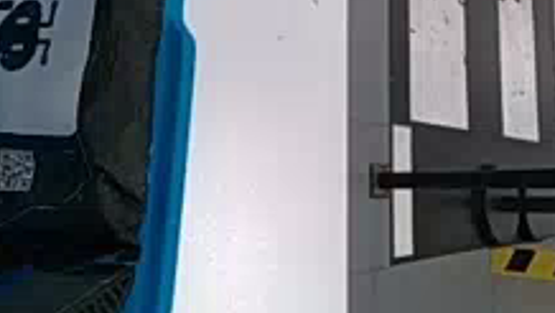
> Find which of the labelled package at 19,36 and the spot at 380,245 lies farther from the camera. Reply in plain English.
Of the labelled package at 19,36 and the spot at 380,245, the more remote from the camera is the spot at 380,245.
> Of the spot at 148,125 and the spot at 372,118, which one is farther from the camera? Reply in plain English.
Of the spot at 372,118 and the spot at 148,125, the one sitting further away is the spot at 372,118.
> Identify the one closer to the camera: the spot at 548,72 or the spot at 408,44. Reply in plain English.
Of the spot at 548,72 and the spot at 408,44, the shallower in depth is the spot at 408,44.
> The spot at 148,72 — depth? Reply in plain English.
The camera sees the spot at 148,72 at a depth of 19.0 cm.
